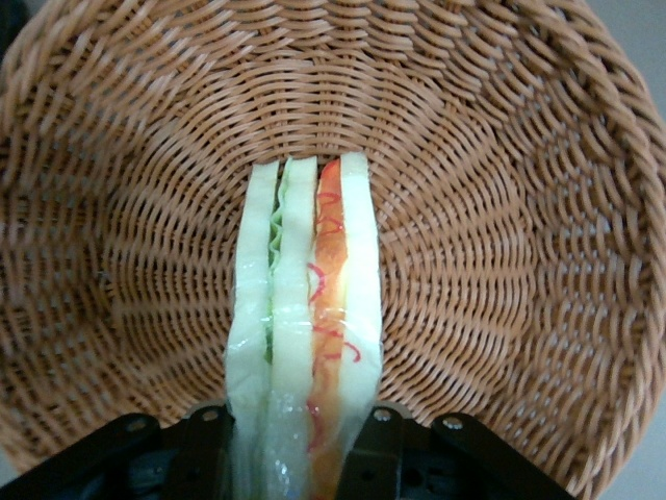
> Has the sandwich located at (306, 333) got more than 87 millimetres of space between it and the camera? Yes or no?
yes
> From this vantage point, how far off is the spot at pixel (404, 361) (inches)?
Close to 8 inches.
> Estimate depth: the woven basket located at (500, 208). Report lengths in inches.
It's about 8 inches away.
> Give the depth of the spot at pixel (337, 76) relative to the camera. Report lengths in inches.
About 7 inches from the camera.
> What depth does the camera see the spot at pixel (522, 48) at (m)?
Looks like 0.16 metres.
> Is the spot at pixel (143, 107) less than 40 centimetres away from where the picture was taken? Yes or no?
yes
